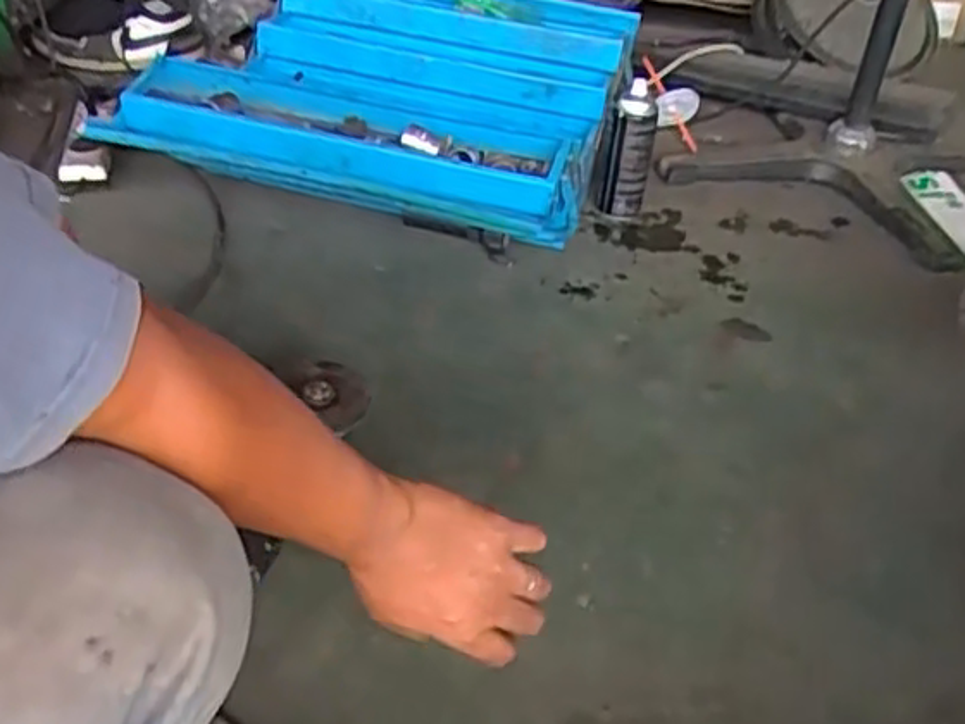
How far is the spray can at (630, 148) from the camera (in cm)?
139.9
